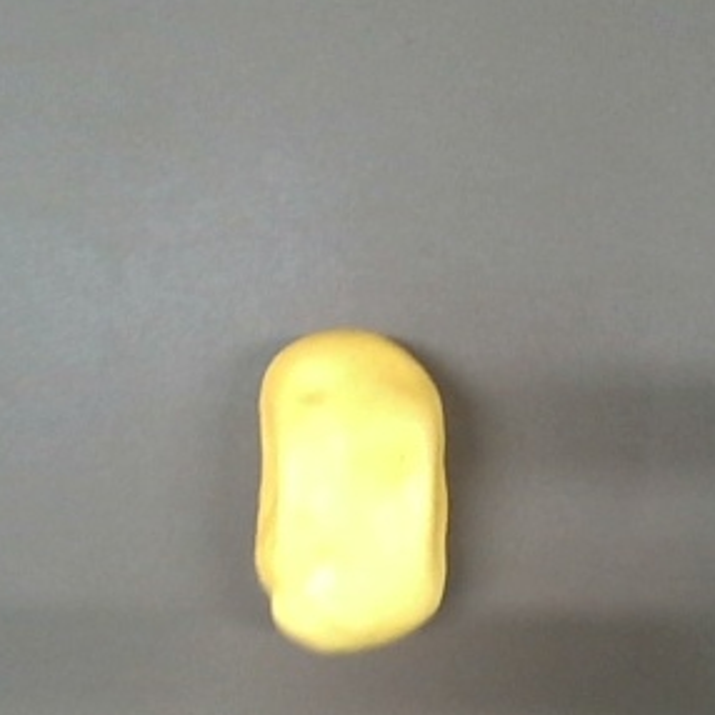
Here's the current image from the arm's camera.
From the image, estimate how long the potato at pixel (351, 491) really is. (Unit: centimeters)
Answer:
8.8 centimeters.
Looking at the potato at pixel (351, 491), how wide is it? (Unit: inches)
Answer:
2.0 inches.
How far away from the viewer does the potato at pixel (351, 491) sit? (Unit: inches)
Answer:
10.1 inches.
